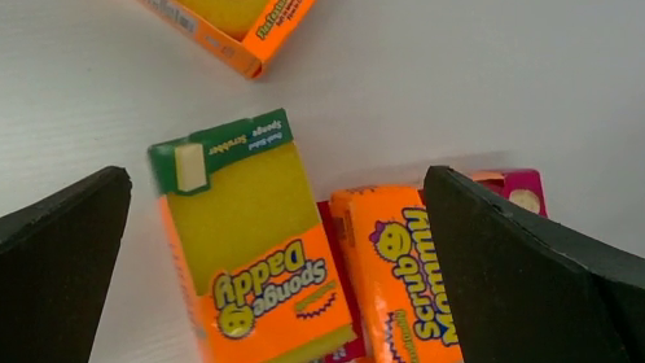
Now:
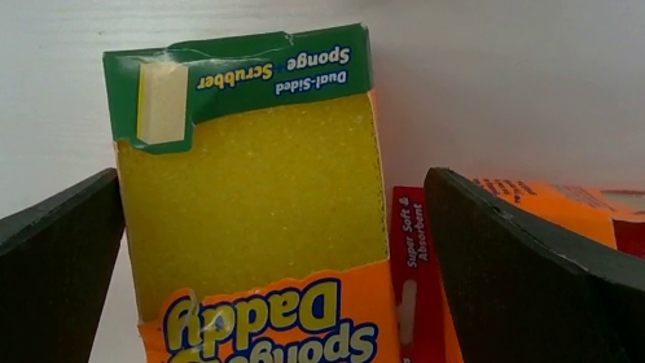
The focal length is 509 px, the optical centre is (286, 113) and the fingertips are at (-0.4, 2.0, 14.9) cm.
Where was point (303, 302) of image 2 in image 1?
[286, 257]
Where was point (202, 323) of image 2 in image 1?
[234, 287]
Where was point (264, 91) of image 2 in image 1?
[243, 150]
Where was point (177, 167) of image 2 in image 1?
[202, 201]
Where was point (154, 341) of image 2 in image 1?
[208, 306]
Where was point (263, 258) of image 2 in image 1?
[258, 239]
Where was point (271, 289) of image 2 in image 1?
[267, 255]
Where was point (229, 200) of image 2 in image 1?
[234, 212]
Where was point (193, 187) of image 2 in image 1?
[213, 210]
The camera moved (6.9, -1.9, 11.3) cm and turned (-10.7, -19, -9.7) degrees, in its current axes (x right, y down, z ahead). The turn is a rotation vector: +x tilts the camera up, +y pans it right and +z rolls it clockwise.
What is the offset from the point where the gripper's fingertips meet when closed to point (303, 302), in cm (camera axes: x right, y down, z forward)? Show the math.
Match in image 1: (286, 257)
Lens distortion: small
With the camera's turn undone = (286, 257) rotated by (10.7, 19, 9.7) degrees = (440, 175)
Parallax in x = 440 - 303 = 137 px
Pixels from centre = 440 - 286 = 154 px
Depth = (focal length * move right - pixels from centre * move ahead) / parallax = (509 * 6.9 - 154 * 11.3) / 137 = (3512.1 - 1740.2) / 137 = 1771.9 / 137 = 12.9 cm
Right of the camera = (x - centre x) * depth / focal length = (303 - 286) * 12.9 / 509 = 0.4 cm
Down from the camera = (y - centre y) * depth / focal length = (302 - 113) * 12.9 / 509 = 4.8 cm
Offset = (right, down, depth) - fingertips = (0.4, 4.8, 12.9) - (-0.4, 2.0, 14.9) = (0.8, 2.8, -2.0) cm
Between the fingers? maybe
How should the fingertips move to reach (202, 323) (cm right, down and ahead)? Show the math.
Match in image 1: (234, 287)
Lens distortion: small
With the camera's turn undone = (234, 287) rotated by (10.7, 19, 9.7) degrees = (383, 191)
Parallax in x = 383 - 202 = 181 px
Pixels from centre = 383 - 286 = 97 px
Depth = (focal length * move right - pixels from centre * move ahead) / parallax = (509 * 6.9 - 97 * 11.3) / 181 = (3512.1 - 1096.1) / 181 = 2416 / 181 = 13.3 cm
Right of the camera = (x - centre x) * depth / focal length = (202 - 286) * 13.3 / 509 = -2.2 cm
Down from the camera = (y - centre y) * depth / focal length = (323 - 113) * 13.3 / 509 = 5.5 cm
Offset = (right, down, depth) - fingertips = (-2.2, 5.5, 13.3) - (-0.4, 2.0, 14.9) = (-1.8, 3.5, -1.6) cm
Between the fingers? maybe
